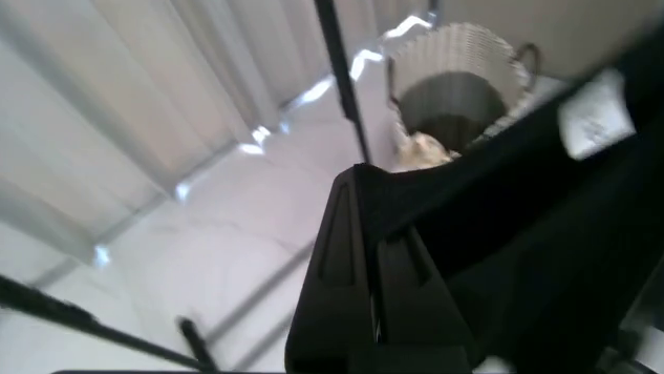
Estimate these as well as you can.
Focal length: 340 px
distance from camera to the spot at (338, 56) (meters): 0.7
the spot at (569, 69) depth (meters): 1.3
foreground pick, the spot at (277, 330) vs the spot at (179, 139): spot at (277, 330)
